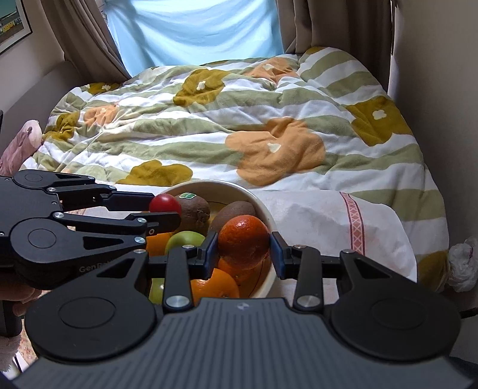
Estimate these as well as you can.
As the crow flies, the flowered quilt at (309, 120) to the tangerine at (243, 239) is 0.583 m.
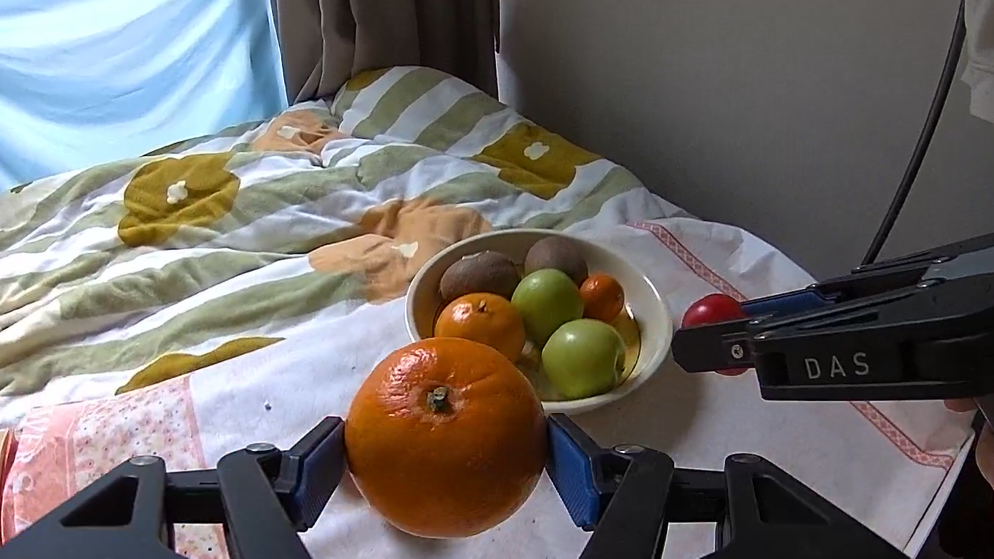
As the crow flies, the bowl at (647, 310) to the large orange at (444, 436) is 0.321 m.
